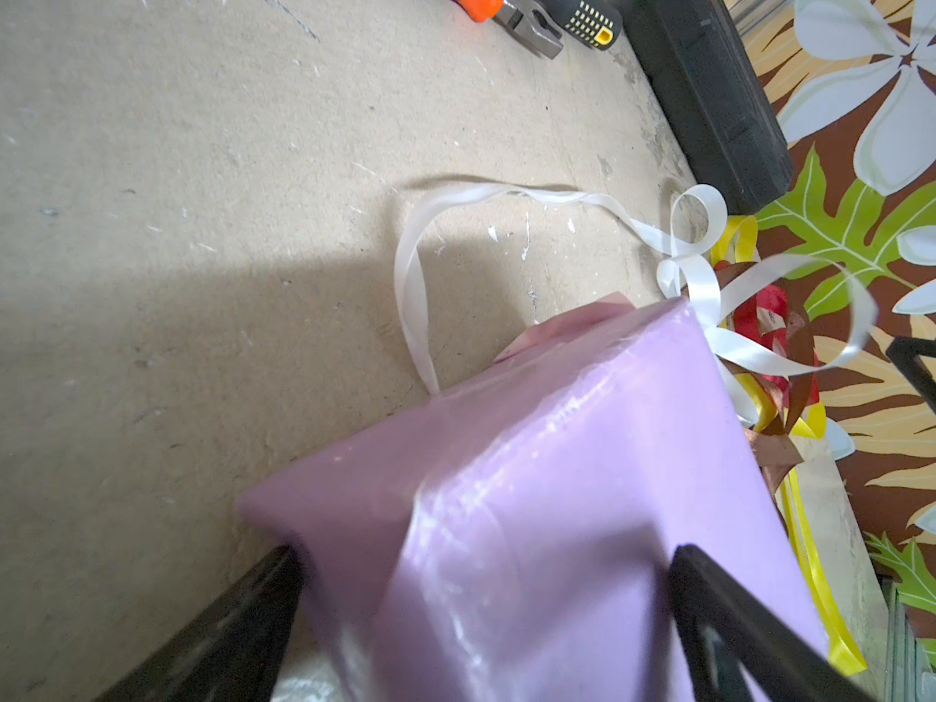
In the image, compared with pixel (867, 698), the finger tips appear higher.
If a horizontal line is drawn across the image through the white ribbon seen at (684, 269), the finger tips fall below it.
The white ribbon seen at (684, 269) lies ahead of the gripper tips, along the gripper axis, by 239 mm.
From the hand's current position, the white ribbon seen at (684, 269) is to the right.
